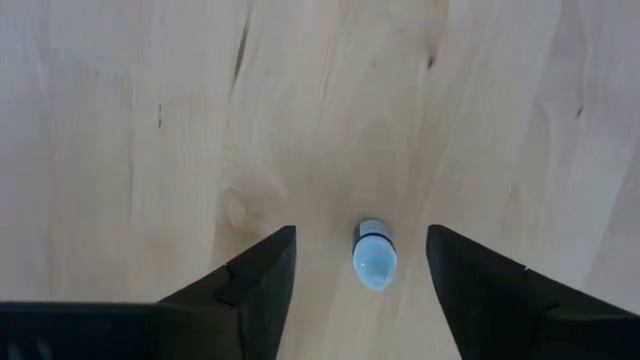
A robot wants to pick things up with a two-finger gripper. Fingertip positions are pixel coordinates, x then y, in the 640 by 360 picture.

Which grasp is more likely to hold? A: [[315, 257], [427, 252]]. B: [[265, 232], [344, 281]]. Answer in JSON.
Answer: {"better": "A", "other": "slips"}

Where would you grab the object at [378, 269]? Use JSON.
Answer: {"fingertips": [[329, 249], [412, 233]]}

